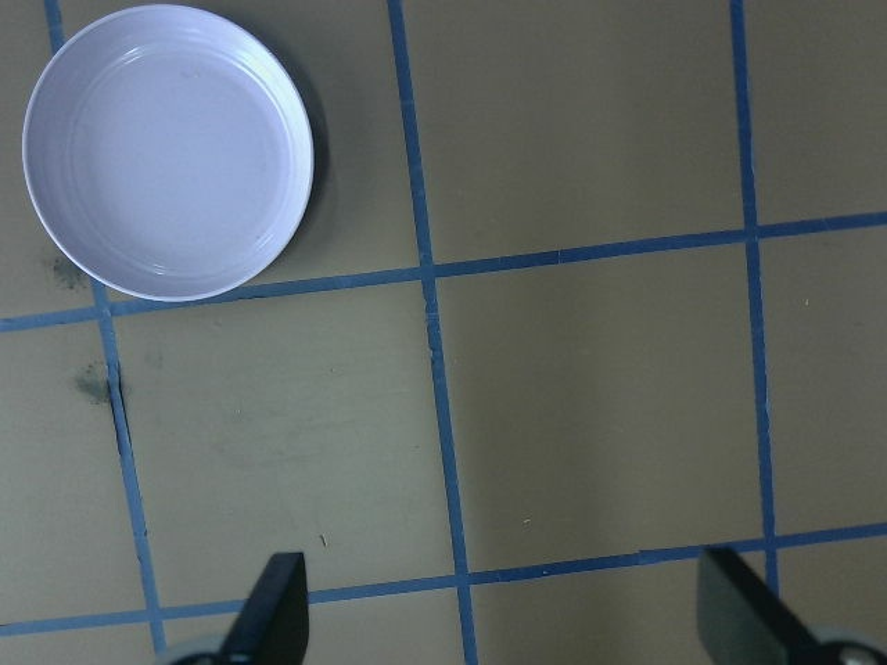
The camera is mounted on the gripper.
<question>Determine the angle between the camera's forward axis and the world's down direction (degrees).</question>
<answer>6</answer>
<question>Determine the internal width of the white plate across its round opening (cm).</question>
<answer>19</answer>
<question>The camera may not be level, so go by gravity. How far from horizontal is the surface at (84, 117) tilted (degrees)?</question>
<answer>22</answer>
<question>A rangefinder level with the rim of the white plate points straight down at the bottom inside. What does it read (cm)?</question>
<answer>2</answer>
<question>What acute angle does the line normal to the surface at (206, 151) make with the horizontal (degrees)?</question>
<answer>90</answer>
